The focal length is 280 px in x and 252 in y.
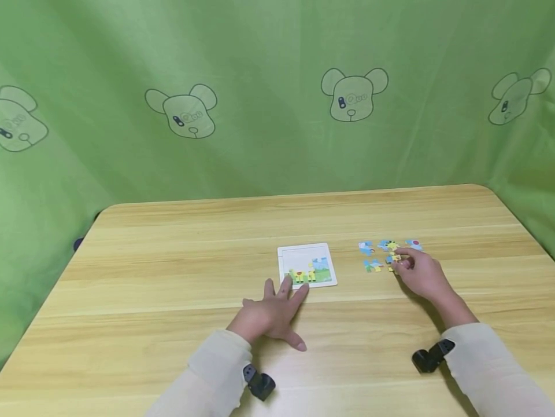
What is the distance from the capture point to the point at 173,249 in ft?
2.068

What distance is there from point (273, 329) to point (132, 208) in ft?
1.718

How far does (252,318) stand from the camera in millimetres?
387

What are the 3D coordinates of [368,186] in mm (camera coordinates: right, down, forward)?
(240, -64, 721)

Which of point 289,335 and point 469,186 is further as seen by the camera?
point 469,186

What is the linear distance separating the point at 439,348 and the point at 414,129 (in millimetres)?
466

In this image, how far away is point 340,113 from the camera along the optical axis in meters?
0.552

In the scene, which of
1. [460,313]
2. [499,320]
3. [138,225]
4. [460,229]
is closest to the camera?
[460,313]

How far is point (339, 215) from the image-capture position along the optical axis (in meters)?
0.660

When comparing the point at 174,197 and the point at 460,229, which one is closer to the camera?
the point at 460,229

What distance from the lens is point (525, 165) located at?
1.905 ft

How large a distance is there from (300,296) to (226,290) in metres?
0.148

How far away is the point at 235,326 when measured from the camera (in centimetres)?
38.8

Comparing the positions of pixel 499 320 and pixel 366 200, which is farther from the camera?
pixel 366 200

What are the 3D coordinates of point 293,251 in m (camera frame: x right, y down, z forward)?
(0.036, 0.102, 0.599)

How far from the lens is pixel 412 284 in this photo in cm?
46.3

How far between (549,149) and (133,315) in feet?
2.841

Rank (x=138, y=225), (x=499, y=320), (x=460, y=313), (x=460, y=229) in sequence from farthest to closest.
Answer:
(x=138, y=225)
(x=460, y=229)
(x=499, y=320)
(x=460, y=313)

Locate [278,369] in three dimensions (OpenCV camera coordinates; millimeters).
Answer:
(3, 281, 443)

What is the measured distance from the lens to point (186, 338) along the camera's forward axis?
0.488 metres

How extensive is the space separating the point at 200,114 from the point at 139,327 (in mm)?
443

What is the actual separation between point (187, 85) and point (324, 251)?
1.434ft

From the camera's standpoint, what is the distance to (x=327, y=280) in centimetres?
54.3
